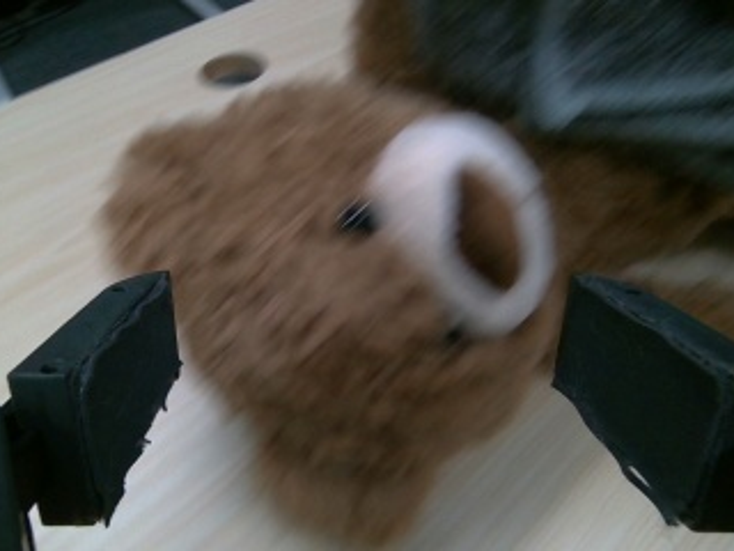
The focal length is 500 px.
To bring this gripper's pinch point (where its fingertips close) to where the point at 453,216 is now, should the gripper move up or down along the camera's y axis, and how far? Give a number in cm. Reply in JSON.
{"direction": "up", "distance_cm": 2.3}

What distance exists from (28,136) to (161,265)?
25.3 centimetres

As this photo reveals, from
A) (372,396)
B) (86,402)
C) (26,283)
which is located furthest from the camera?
(26,283)

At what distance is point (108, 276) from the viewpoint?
241 millimetres

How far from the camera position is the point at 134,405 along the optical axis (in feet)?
0.237

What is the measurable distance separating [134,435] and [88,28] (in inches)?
84.53

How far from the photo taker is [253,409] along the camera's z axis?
0.148m

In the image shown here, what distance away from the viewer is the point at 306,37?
1.268 ft

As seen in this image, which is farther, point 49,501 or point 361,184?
point 361,184

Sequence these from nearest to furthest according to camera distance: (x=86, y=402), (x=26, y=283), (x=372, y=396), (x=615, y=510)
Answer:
(x=86, y=402), (x=372, y=396), (x=615, y=510), (x=26, y=283)

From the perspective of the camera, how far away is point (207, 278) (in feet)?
0.458

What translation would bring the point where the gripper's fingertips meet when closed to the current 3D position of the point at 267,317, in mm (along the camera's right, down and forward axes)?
(-27, 4, 21)

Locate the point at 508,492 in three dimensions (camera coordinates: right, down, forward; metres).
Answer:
(0.051, 0.079, 0.185)

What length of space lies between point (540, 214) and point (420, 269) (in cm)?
3.6

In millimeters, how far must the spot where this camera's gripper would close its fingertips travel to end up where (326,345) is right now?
24

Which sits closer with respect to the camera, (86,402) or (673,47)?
(86,402)

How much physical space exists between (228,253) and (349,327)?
4.1 cm

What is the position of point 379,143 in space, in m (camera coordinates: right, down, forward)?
(0.003, -0.040, 0.150)

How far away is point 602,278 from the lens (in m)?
0.088

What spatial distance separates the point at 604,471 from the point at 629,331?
5.47 inches

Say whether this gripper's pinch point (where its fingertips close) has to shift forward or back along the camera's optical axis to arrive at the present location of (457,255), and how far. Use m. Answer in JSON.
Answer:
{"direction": "forward", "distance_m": 0.025}

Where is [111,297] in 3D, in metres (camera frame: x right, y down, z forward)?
(-0.042, 0.004, 0.079)

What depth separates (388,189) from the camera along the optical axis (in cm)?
13.5

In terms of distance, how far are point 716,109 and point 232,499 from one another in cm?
19.7

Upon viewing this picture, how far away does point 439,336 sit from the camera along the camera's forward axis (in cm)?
13.7

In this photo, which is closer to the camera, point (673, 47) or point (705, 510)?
point (705, 510)

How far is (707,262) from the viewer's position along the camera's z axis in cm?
25.4
